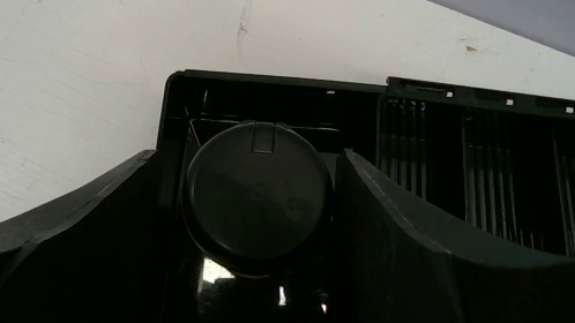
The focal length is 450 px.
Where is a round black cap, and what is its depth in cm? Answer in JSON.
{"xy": [255, 197], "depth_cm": 12.0}
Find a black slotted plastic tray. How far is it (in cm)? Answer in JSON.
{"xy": [499, 175], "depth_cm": 21.8}
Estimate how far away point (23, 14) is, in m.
0.257
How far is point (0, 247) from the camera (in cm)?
7.2
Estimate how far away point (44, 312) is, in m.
0.075
